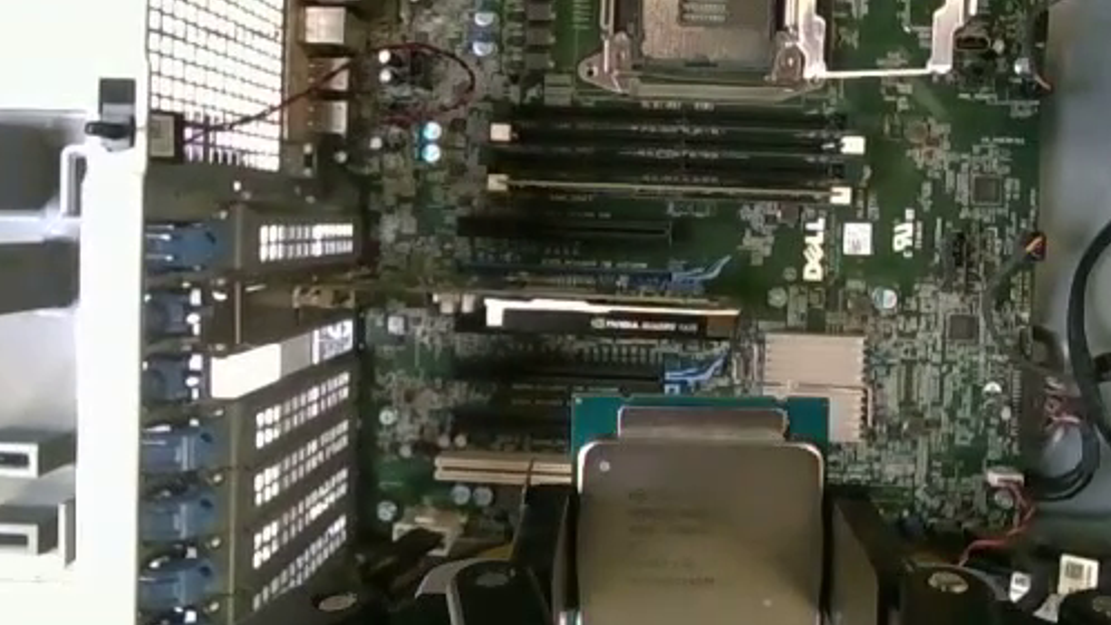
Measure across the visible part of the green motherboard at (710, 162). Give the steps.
True size ≈ 28.7 cm
Edges: (357, 167), (1036, 158)
Size in the image = sqrt((1036 - 357)^2 + (167 - 158)^2) = 679 px
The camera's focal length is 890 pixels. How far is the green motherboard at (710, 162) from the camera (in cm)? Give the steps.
Depth = focal length * true size / size in the image = 890 * 28.7 / 679 = 37.6 cm
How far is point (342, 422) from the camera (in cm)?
36.4
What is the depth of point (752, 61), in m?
0.37
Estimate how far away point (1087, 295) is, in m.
0.39
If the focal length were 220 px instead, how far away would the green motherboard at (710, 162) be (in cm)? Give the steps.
Depth = focal length * true size / size in the image = 220 * 28.7 / 679 = 9.3 cm
